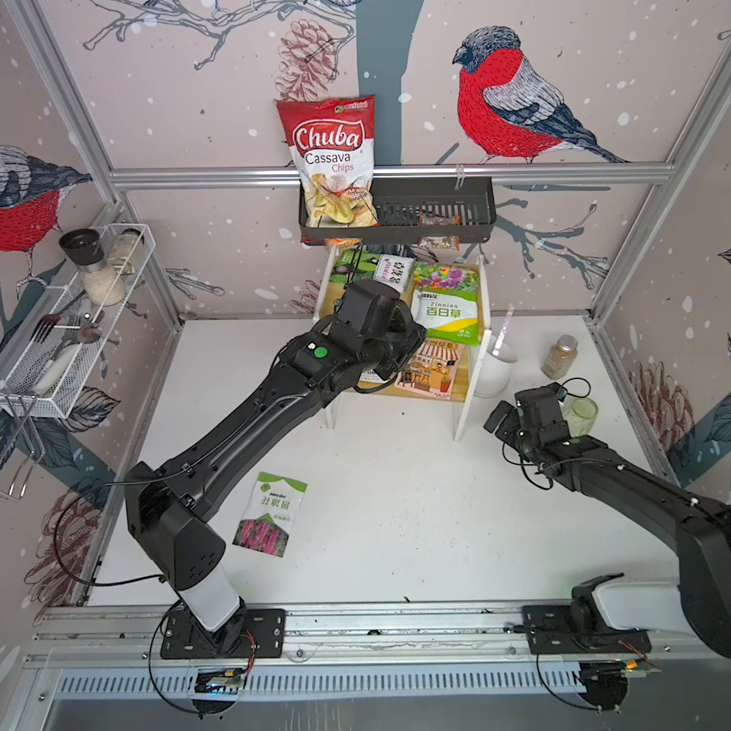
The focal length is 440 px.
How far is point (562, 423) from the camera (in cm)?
70.3
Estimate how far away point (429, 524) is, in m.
0.871
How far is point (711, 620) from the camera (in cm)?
43.4
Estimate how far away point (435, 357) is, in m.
0.929
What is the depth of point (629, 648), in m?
0.717
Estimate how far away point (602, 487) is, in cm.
58.2
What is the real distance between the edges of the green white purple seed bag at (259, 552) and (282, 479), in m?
0.145
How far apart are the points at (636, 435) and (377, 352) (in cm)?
74.6
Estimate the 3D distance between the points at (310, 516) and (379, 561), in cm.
15.8
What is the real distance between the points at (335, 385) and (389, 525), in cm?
46.6
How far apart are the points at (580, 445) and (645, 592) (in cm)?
19.3
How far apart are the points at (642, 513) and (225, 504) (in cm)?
48.2
